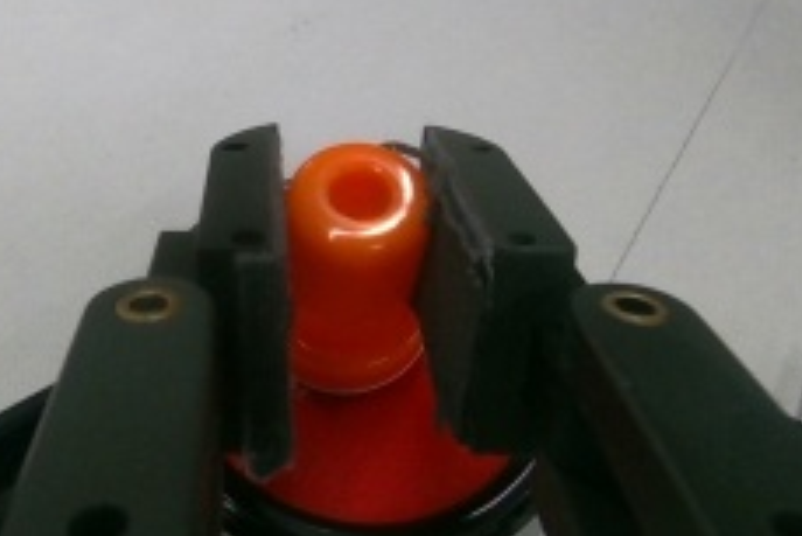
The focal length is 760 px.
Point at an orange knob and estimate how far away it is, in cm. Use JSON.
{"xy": [355, 190], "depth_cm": 9.8}
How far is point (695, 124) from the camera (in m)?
0.168
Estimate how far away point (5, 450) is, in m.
0.069
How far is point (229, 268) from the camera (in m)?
0.075
